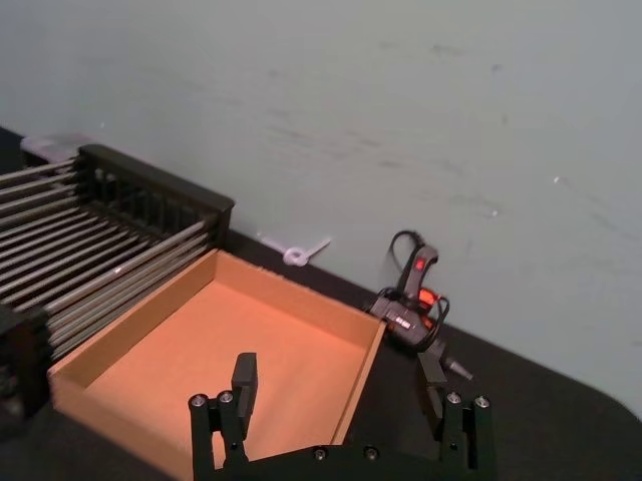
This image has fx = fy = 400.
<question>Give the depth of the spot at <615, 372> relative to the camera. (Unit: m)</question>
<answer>roughly 0.414 m</answer>
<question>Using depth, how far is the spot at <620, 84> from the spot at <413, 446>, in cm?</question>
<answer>roughly 34.2 cm</answer>
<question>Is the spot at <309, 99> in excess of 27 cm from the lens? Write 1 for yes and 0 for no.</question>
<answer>1</answer>
